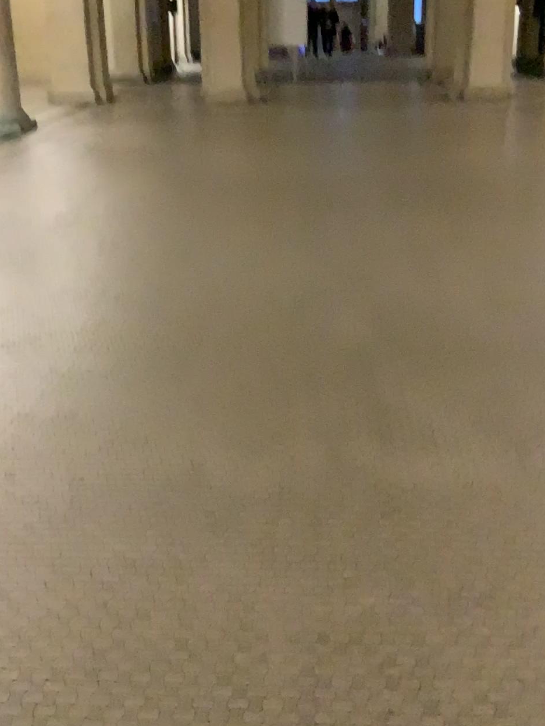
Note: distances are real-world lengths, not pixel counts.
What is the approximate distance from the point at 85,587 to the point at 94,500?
464 mm

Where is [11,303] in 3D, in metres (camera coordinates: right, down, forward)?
(-1.36, -0.31, 4.84)

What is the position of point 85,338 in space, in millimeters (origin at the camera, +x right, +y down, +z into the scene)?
(-874, -114, 4334)

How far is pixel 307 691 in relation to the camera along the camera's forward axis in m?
2.11

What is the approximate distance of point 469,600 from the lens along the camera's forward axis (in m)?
2.41

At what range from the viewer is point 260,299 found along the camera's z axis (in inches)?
190

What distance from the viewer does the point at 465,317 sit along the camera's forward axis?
451 cm

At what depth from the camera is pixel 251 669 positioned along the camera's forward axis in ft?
7.15

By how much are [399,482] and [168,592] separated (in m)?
0.89

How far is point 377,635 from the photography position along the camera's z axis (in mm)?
2291

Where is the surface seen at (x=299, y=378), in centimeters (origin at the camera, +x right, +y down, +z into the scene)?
(11, 6, 383)

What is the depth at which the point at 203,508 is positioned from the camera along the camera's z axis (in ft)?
9.39

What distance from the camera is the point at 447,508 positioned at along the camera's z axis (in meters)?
2.84

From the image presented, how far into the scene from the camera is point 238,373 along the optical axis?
12.8ft
